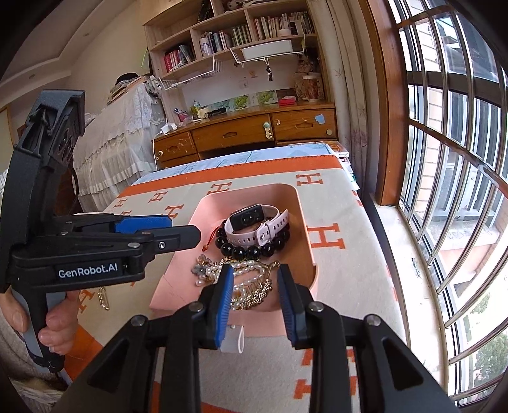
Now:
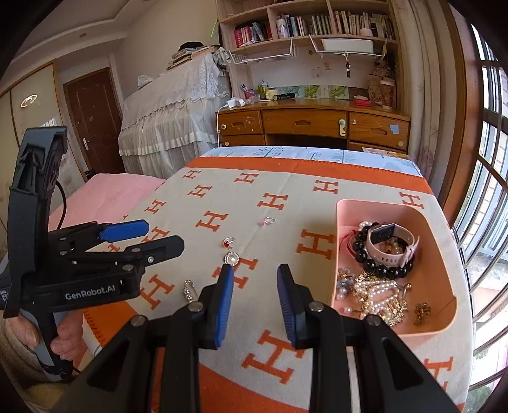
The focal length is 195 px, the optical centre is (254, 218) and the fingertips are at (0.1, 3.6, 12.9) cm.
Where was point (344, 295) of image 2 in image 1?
[203, 281]
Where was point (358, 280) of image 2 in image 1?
[213, 265]
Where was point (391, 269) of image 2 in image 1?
[249, 249]
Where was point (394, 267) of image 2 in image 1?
[253, 247]
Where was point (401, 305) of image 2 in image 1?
[264, 284]
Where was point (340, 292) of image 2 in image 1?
[199, 279]
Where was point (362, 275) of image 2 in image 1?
[223, 261]
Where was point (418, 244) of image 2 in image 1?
[284, 218]
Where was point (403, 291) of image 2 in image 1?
[268, 270]
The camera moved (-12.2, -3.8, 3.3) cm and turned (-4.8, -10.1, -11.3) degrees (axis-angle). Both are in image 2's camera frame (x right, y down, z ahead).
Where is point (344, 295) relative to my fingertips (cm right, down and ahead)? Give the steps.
Match in image 1: (203, 281)
Lens distortion: too large to triangulate
Depth by eye ≈ 17.4 cm
Right of the camera ≈ 9.2 cm
Down from the camera ≈ 7.9 cm
Offset = (right, down, depth) - fingertips = (9.2, 7.9, 17.4) - (0.1, 3.6, 12.9) = (9.1, 4.3, 4.5) cm
Between the fingers? no
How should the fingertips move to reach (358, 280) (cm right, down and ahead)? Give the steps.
Match in image 1: (213, 265)
Lens distortion: too large to triangulate
Depth by eye ≈ 17.8 cm
Right of the camera ≈ 11.0 cm
Down from the camera ≈ 6.5 cm
Offset = (right, down, depth) - fingertips = (11.0, 6.5, 17.8) - (0.1, 3.6, 12.9) = (10.9, 2.9, 4.9) cm
Between the fingers? no
